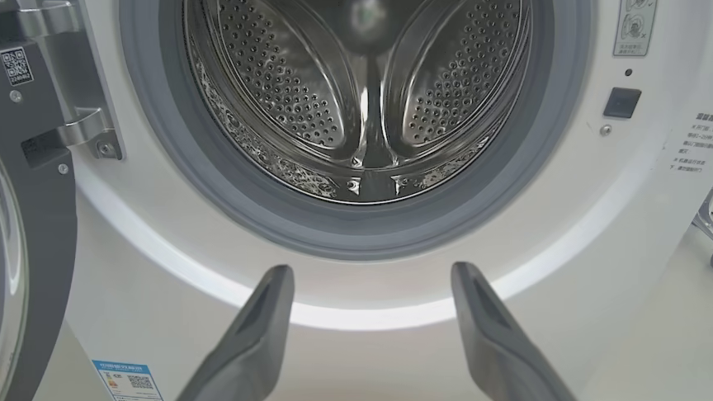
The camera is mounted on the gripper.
[request] What is the distance between the camera and point <569, 228>? In mm, please. Tell me briefly.
[reply] 320mm from the camera.
[request] What is the distance between the camera and point <204, 195>? In mm, please. Tell me briefly.
[reply] 345mm from the camera.
[request] What is the distance between the camera and point <658, 32>? In mm, please. Tell me briefly.
[reply] 249mm from the camera.
[request] What is the distance between the camera and point <242, 266>? In mm, please. Tell me briefly.
[reply] 379mm from the camera.
[request] What is the distance between the camera and point <411, 371>? In mm, please. Tell me briefly.
[reply] 450mm from the camera.
[request] What is the distance between the camera and point <133, 212>? In mm, please. Tell me briefly.
[reply] 344mm from the camera.
